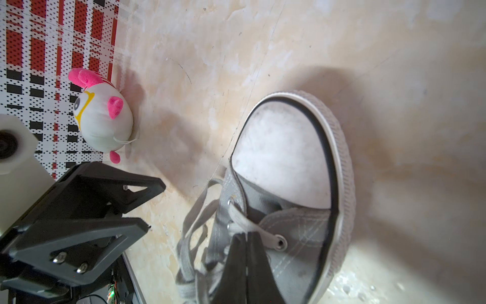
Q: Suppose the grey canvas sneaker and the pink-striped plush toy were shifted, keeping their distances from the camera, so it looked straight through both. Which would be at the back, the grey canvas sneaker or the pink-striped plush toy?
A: the pink-striped plush toy
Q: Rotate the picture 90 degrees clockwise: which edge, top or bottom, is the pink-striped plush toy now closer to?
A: top
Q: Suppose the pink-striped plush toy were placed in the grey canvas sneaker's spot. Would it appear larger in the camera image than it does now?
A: yes
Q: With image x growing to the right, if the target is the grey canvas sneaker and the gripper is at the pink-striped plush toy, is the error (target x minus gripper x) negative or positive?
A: positive
